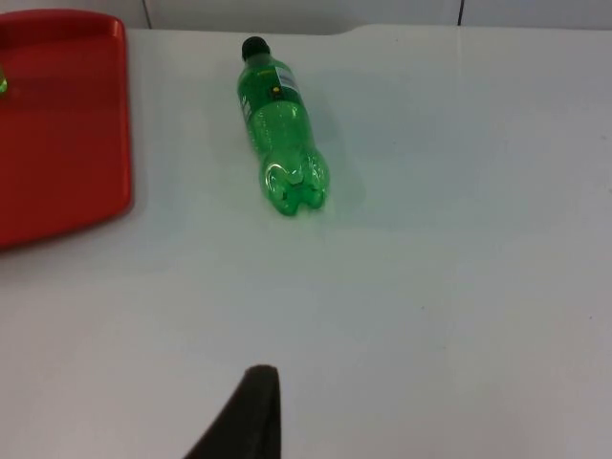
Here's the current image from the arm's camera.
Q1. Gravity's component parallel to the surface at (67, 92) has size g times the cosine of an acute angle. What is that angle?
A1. 90°

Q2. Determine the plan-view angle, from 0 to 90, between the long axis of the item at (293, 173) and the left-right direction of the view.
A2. 76°

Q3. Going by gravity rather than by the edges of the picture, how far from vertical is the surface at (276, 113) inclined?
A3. 72°

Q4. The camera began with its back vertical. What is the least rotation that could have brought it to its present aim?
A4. 48°

